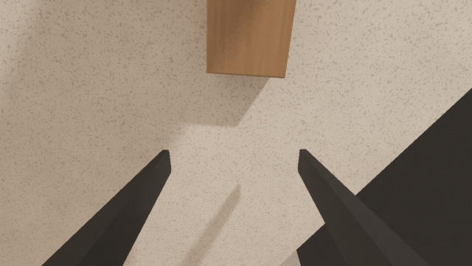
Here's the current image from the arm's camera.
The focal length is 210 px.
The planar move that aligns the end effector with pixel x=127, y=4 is sixty-five millimetres to the left and eighty-three millimetres up.
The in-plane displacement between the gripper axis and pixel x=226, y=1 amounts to four millimetres to the left and seventy-six millimetres up.
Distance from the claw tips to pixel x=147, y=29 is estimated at one hundred millimetres.
